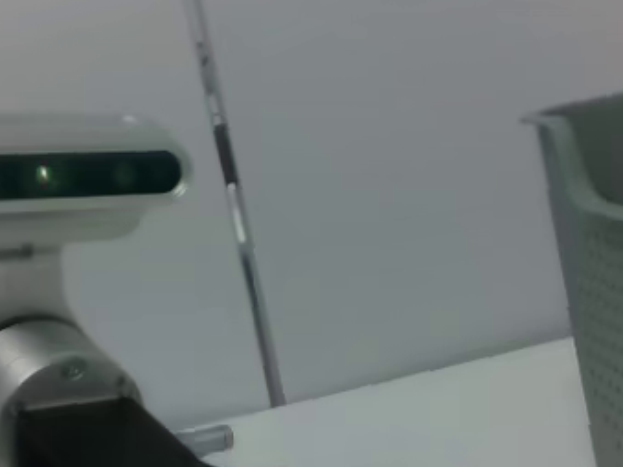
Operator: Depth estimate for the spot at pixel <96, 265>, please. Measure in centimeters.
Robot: 80.2 centimetres
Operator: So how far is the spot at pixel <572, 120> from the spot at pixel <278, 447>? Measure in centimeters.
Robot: 30.1 centimetres
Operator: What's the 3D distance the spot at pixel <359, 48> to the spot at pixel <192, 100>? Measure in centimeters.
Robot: 12.7 centimetres
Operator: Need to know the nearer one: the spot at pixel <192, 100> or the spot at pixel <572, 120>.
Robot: the spot at pixel <572, 120>
